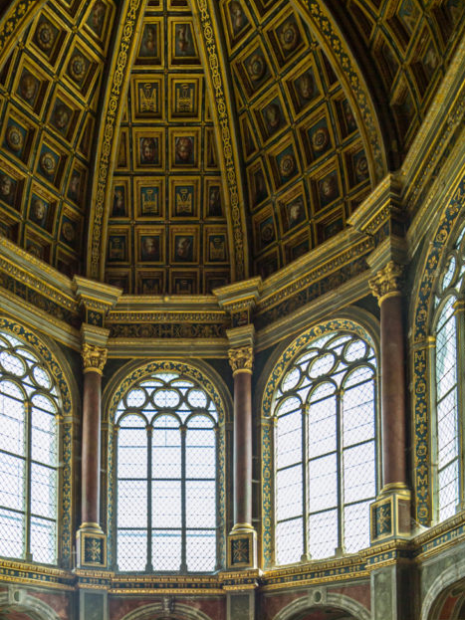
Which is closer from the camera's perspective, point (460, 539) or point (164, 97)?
point (460, 539)

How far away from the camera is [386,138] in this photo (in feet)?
79.3

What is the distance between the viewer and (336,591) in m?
23.6

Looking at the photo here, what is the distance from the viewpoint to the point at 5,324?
83.7 ft

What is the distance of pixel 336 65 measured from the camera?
24894 mm

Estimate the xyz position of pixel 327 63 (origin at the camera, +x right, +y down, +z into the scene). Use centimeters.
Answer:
(229, -600, 2592)

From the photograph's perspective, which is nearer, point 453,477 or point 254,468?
point 453,477

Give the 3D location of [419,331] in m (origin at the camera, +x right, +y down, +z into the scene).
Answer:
(3.93, 0.46, 22.56)

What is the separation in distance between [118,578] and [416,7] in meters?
15.0

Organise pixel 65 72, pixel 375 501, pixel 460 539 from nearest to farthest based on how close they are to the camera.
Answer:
pixel 460 539 → pixel 375 501 → pixel 65 72

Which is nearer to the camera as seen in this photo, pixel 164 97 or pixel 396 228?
pixel 396 228

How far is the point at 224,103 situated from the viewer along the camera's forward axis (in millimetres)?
28022

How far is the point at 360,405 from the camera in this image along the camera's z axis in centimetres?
2509

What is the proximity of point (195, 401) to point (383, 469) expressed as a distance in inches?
280

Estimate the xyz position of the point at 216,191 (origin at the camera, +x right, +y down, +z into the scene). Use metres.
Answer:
(-0.45, -3.30, 29.56)

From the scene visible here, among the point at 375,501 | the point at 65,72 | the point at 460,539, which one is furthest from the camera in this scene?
the point at 65,72

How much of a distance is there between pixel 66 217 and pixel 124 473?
706 cm

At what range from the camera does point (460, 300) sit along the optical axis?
20231mm

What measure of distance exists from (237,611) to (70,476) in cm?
527

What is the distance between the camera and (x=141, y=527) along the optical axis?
1069 inches

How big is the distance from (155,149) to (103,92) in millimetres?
2337

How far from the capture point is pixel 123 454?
2772 cm

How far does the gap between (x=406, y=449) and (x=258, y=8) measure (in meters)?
11.5
